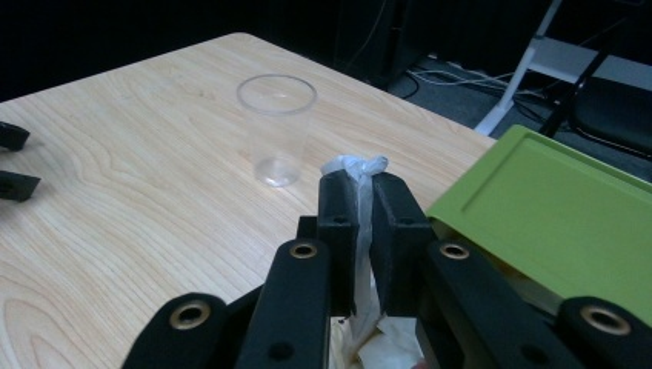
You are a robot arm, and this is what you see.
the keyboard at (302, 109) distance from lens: Not visible.
